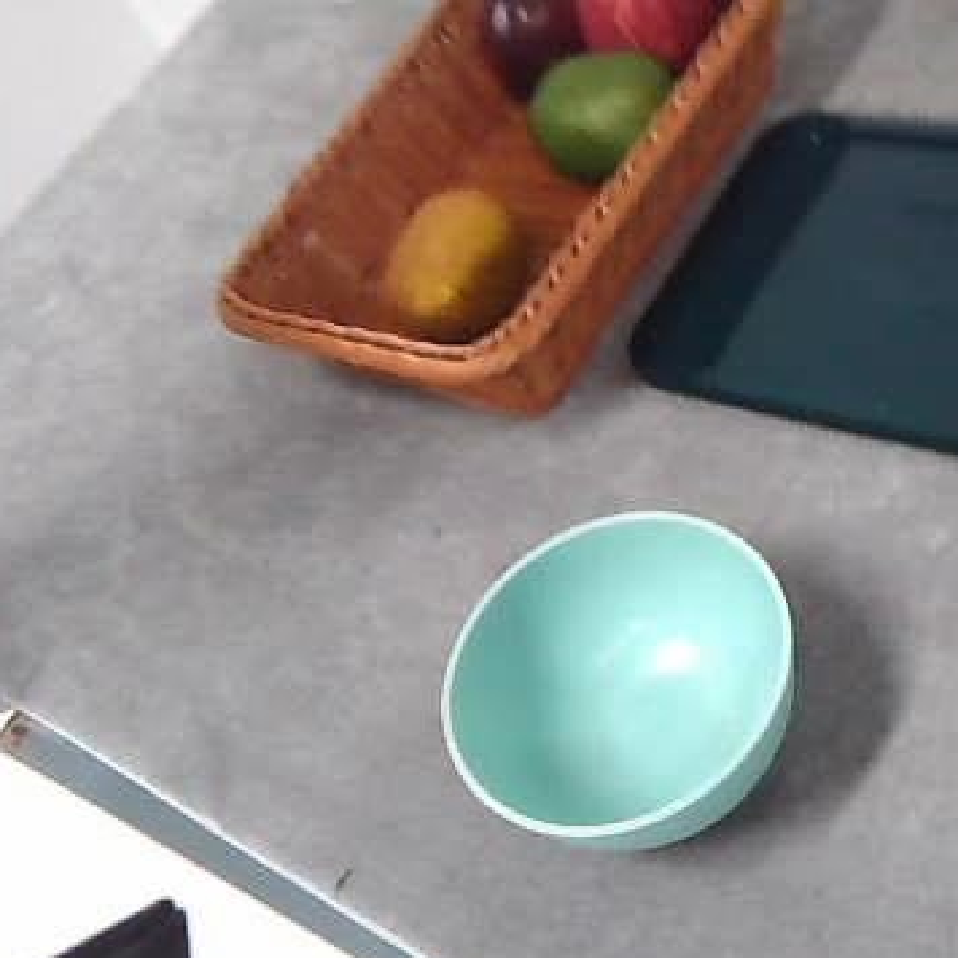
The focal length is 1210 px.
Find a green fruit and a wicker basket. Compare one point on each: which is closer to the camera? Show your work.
Green fruit: at (593, 106), depth ~ 54.8 cm
Wicker basket: at (437, 127), depth ~ 62.7 cm
Depths: 54.8 < 62.7
Closer to the camera: green fruit
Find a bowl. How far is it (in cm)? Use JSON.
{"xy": [617, 698], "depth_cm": 44.9}
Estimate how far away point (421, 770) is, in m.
0.467
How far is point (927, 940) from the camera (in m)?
0.367
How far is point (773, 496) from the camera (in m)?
0.475
